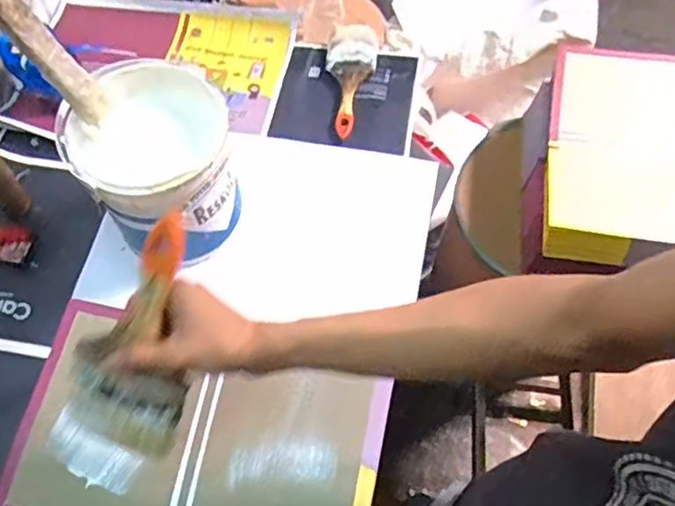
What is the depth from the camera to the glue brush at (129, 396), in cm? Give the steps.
Edges: (170, 211), (155, 458)
Real span across the view ~ 19.5 cm
Span in pixels = sqrt((170 - 155)**2 + (458 - 211)**2) = 247 px
Focal length ~ 610 px
Depth = focal length * real span / span in pixels = 610 * 19.5 / 247 = 48.2 cm
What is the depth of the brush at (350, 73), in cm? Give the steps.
Edges: (362, 24), (341, 140)
Real span across the view ~ 17.6 cm
Span in pixels = sqrt((362 - 341)**2 + (140 - 24)**2) = 118 px
Depth = focal length * real span / span in pixels = 610 * 17.6 / 118 = 91.0 cm
